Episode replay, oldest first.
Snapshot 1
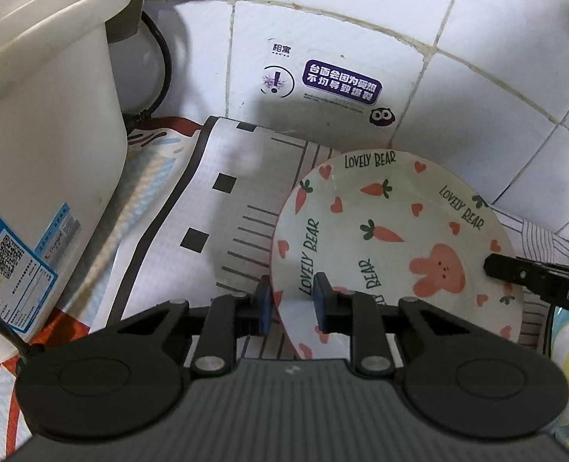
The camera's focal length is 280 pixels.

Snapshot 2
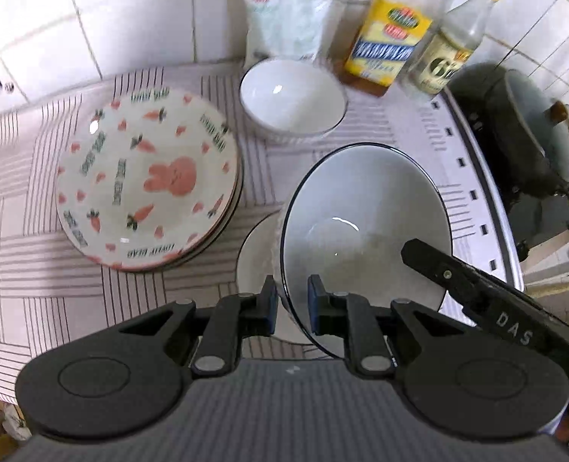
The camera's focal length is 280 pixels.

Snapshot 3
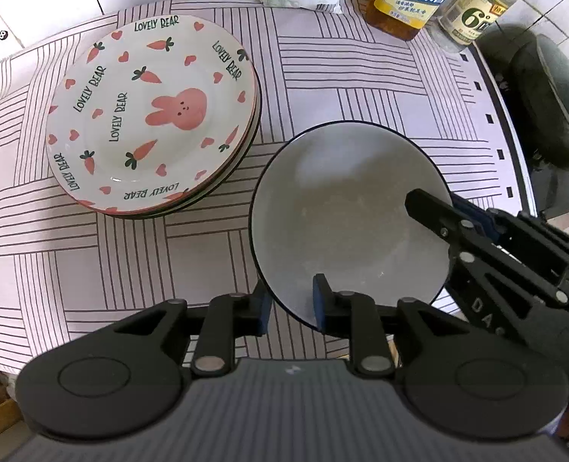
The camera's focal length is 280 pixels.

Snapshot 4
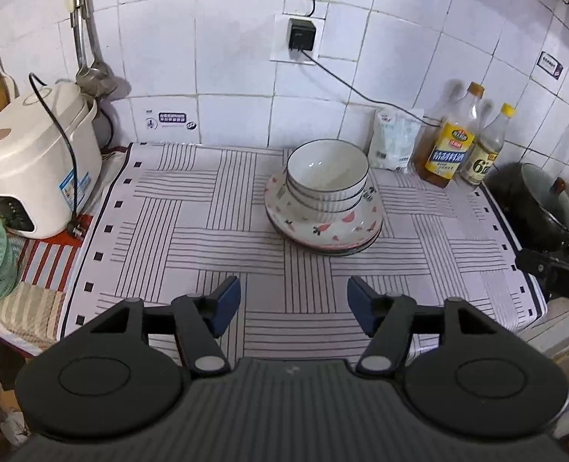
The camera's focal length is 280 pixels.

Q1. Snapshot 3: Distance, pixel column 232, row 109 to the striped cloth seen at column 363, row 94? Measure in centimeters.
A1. 14.1

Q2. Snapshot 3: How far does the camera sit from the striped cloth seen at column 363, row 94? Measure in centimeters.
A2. 26.4

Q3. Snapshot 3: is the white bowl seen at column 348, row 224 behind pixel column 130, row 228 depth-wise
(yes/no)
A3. No

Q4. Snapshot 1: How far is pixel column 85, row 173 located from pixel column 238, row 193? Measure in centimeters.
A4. 10.6

